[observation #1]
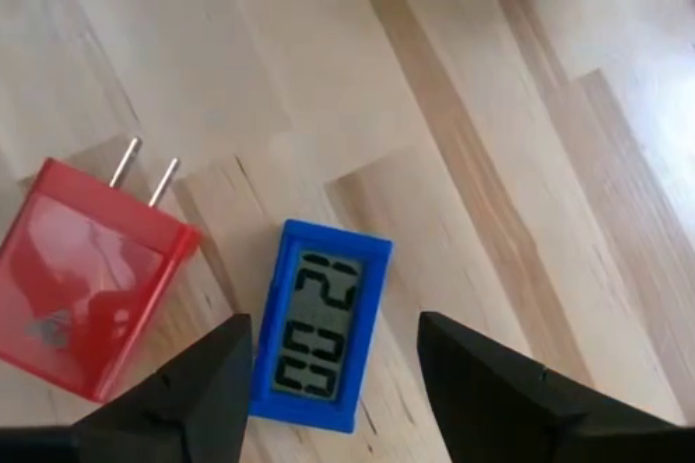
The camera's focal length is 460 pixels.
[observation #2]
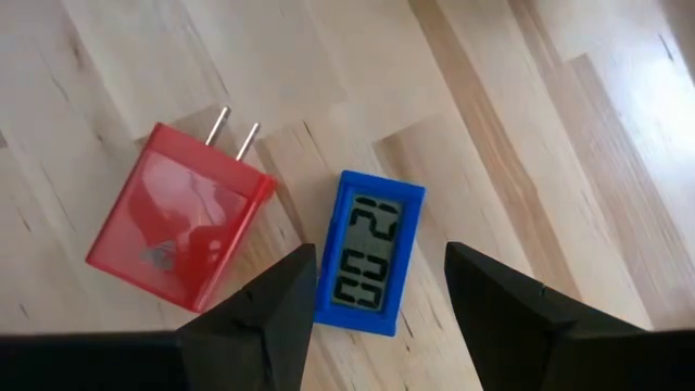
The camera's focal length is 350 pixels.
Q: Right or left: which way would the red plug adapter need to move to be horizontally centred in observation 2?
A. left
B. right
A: B. right
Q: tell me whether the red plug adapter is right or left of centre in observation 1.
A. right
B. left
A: B. left
